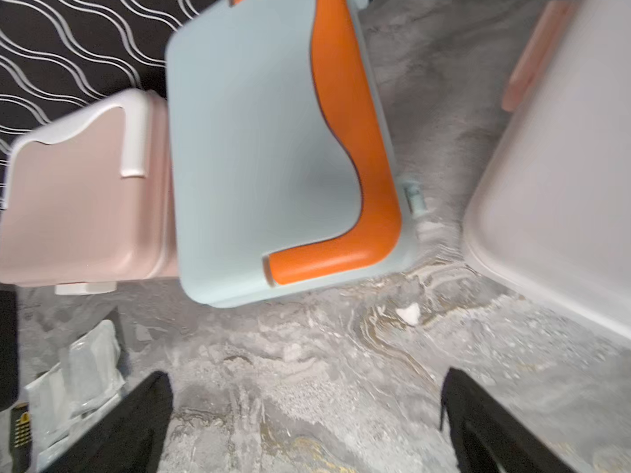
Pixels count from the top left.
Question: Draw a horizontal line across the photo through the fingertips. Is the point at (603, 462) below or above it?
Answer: Below

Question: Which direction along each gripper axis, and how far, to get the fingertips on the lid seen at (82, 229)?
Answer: Left by 19.0 cm, down by 3.0 cm, forward by 15.3 cm

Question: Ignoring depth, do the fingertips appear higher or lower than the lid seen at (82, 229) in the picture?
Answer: Lower

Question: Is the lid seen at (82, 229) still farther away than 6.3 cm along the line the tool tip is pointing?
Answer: Yes

